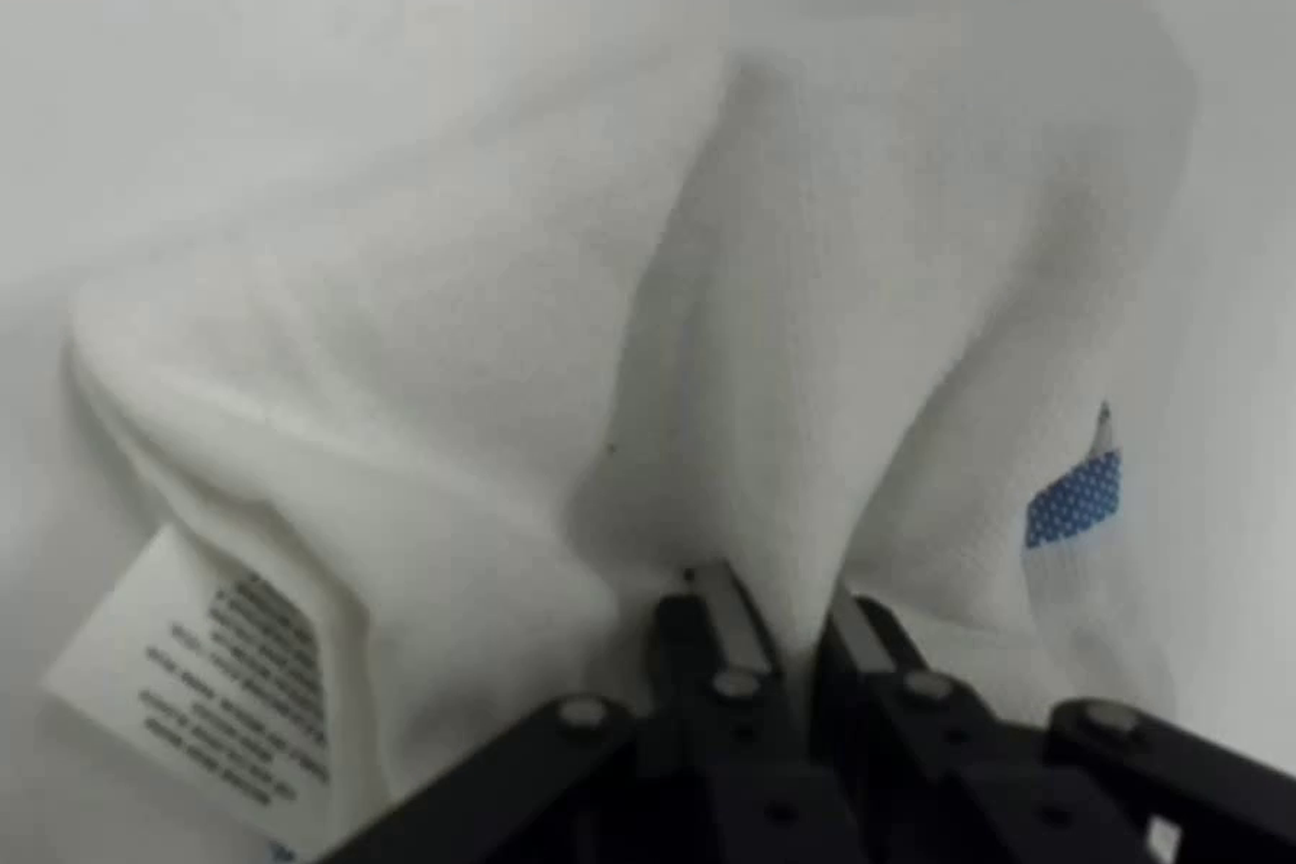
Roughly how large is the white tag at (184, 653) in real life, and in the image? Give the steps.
Real span ≈ 4.0 cm
Opposite edges: (105, 601), (326, 747)
Span in pixels = √((326 − 105)² + (747 − 601)²) = 265 px
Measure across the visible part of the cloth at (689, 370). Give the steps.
Real span ≈ 14.5 cm
Opposite edges: (131, 460), (1123, 301)
Span in pixels = √((1123 − 131)² + (460 − 301)²) = 1005 px
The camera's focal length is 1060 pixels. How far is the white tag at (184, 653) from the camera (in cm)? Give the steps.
Depth = focal length × real span ÷ span in pixels = 1060 × 4.0 ÷ 265 = 16.0 cm
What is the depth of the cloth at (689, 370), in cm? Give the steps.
Depth = focal length × real span ÷ span in pixels = 1060 × 14.5 ÷ 1005 = 15.3 cm
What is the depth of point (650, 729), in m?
0.126
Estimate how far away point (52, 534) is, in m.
0.167
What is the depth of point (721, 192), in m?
0.150
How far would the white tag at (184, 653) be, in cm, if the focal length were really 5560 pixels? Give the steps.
Depth = focal length × real span ÷ span in pixels = 5560 × 4.0 ÷ 265 = 83.9 cm
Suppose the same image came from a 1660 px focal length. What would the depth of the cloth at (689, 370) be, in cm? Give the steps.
Depth = focal length × real span ÷ span in pixels = 1660 × 14.5 ÷ 1005 = 24.0 cm
